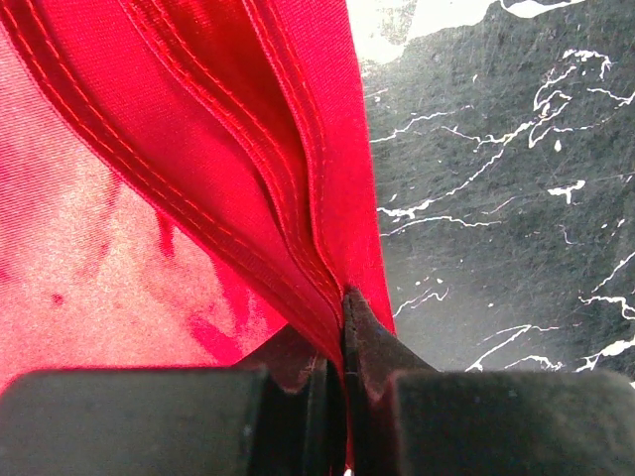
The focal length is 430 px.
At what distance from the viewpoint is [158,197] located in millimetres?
123

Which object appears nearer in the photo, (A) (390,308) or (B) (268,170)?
(B) (268,170)

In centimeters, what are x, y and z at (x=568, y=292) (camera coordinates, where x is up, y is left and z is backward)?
(-2.4, -11.1, -18.1)

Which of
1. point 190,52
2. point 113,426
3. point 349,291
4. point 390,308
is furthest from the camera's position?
point 390,308

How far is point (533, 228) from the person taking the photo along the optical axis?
16.4 cm

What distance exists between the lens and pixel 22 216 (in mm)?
121

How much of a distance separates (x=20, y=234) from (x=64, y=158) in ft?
0.085

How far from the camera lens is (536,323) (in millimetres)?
185

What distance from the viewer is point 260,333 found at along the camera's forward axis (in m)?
0.151

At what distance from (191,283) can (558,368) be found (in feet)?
0.576

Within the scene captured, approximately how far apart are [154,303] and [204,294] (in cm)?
1.6

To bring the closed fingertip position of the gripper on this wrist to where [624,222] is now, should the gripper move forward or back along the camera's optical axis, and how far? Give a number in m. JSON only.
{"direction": "forward", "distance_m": 0.024}

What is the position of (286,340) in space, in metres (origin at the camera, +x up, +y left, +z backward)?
(-0.022, 0.007, -0.094)

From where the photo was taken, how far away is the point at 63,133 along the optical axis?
114 mm

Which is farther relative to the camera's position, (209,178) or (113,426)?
(209,178)

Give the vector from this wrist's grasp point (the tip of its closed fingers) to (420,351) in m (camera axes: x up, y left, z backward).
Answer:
(-0.028, -0.035, -0.027)

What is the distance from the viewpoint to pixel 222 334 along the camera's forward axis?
14.8cm

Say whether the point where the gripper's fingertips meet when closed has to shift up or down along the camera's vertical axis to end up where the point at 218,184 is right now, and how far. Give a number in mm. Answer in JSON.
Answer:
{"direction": "up", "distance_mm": 34}

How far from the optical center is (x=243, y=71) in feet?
0.374

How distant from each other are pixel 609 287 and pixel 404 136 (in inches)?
5.05

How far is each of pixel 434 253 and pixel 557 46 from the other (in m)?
0.081

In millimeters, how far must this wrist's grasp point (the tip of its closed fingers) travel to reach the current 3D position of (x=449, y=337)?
60

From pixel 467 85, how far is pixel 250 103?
0.231 feet

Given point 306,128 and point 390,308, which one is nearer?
point 306,128

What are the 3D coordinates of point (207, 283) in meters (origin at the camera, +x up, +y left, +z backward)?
(-0.014, 0.035, -0.139)

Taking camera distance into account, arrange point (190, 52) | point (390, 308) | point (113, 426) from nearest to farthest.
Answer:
point (113, 426)
point (190, 52)
point (390, 308)

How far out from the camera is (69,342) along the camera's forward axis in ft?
0.452
